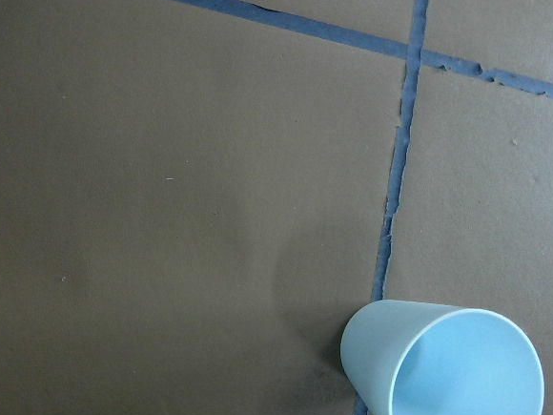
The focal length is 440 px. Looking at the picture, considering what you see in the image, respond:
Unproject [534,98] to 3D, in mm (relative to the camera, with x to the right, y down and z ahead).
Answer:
(174, -73, 300)

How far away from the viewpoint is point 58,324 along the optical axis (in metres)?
0.233

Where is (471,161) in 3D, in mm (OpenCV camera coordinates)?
(126, -30, 288)

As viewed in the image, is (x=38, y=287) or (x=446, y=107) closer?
(x=38, y=287)

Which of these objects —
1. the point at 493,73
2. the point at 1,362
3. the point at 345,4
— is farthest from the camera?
the point at 493,73

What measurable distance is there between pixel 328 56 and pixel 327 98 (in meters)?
0.025

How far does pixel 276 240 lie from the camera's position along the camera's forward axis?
10.22 inches

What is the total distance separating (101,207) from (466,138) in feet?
0.745

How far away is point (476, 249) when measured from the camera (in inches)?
11.30

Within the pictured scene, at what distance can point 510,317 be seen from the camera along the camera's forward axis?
291mm

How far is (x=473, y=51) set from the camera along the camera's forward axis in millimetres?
291

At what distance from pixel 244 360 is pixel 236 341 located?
12mm

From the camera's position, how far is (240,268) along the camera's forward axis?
0.835ft

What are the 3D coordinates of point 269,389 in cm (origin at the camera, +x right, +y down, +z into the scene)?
(-0.4, 10.6, 25.5)

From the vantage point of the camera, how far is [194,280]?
249 millimetres

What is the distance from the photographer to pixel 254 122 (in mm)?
259

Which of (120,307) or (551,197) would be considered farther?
(551,197)

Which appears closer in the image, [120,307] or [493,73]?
[120,307]

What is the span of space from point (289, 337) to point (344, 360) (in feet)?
0.112

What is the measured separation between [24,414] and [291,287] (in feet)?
0.512

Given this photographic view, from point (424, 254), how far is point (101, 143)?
202 millimetres

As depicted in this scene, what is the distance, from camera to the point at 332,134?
269 millimetres

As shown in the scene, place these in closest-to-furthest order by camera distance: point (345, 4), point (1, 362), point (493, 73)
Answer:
1. point (1, 362)
2. point (345, 4)
3. point (493, 73)
